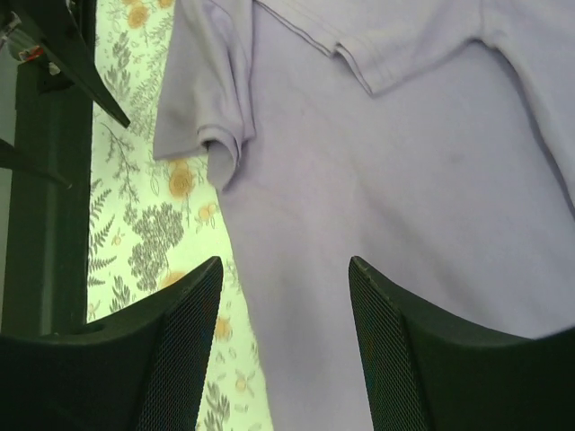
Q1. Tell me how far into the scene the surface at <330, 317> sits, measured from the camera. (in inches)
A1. About 10.8 inches

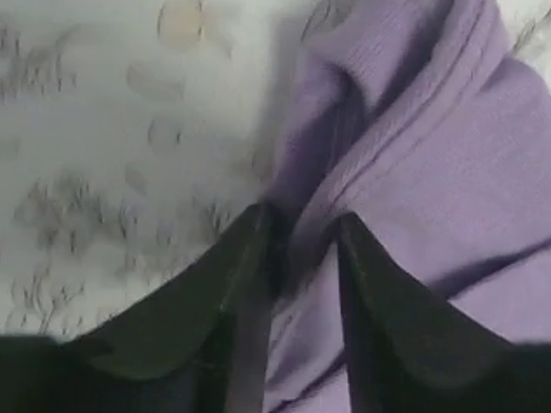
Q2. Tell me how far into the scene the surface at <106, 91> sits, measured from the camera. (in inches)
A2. About 5.2 inches

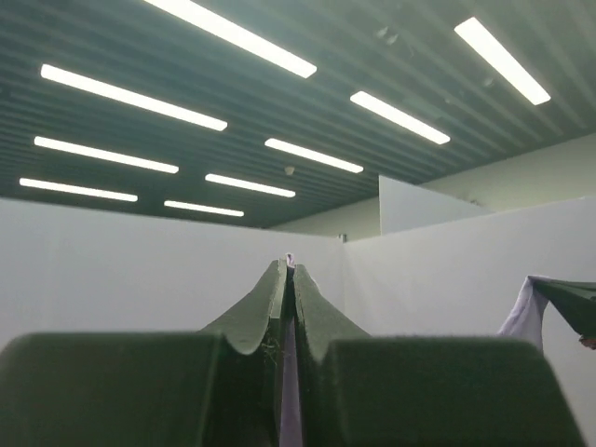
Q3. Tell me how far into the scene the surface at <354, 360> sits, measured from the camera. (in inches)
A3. About 1.2 inches

